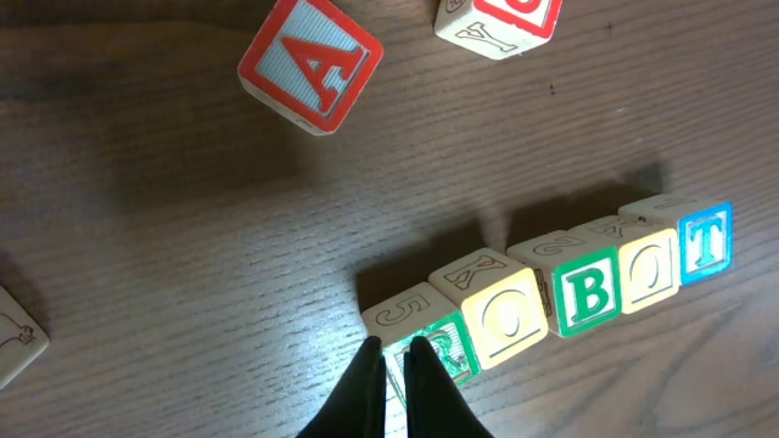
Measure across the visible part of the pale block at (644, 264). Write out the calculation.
Real size ~ 3.9 cm
Edge pixels: (613, 215), (665, 297)
Size in pixels = sqrt((665 - 613)**2 + (297 - 215)**2) = 97 px
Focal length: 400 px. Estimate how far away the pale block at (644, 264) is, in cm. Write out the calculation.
Depth = focal length * real size / size in pixels = 400 * 3.9 / 97 = 16.1 cm
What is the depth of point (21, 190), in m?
0.115
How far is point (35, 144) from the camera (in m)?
0.114
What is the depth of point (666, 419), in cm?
22.0
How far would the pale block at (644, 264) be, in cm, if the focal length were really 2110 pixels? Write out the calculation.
Depth = focal length * real size / size in pixels = 2110 * 3.9 / 97 = 84.8 cm
